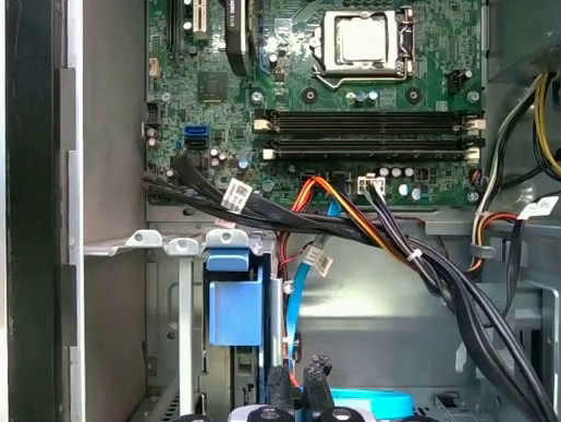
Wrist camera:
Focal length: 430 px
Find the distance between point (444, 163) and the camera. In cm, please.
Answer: ~32 cm
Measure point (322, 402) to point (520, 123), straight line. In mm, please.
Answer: ~283 mm
